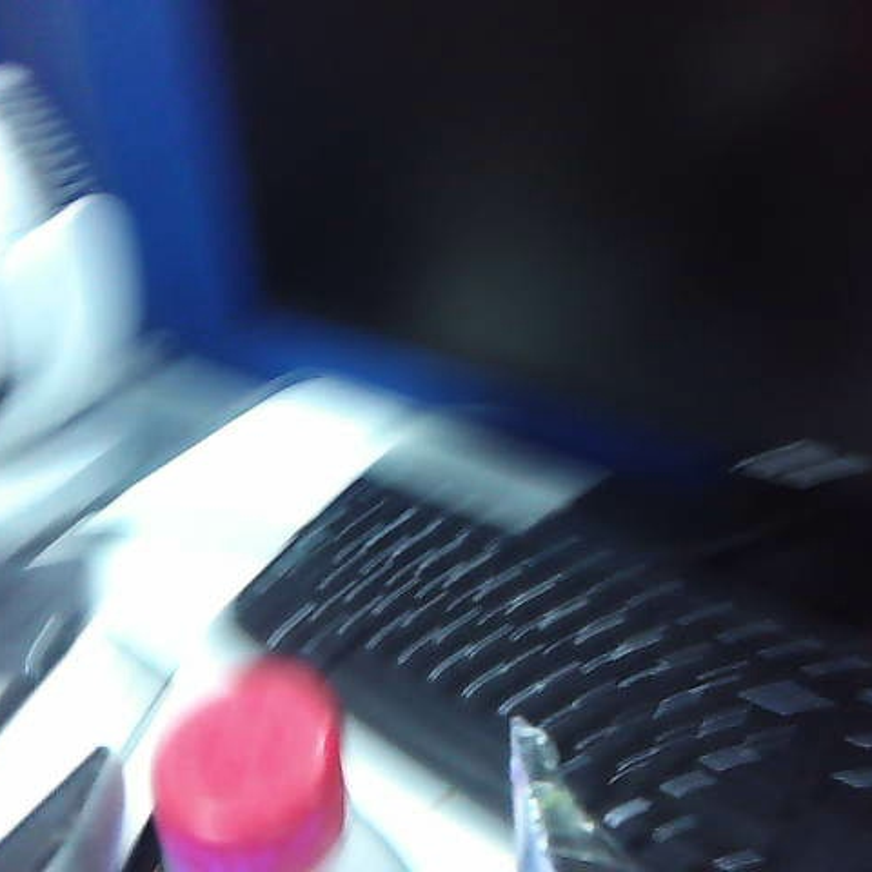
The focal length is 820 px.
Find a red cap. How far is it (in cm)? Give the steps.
Location: (247, 776)
Opposite edges: (155, 765), (338, 765)
Size in pixels = 338 - 155 = 183 px
Actual size ≈ 3.0 cm
Distance from the camera = focal length × actual size / size in pixels = 820 × 3.0 / 183 = 13.4 cm
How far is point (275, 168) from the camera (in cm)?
39.5
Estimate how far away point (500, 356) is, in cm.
37.9
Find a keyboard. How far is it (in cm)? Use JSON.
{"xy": [729, 743], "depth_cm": 34.9}
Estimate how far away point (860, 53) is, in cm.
24.2
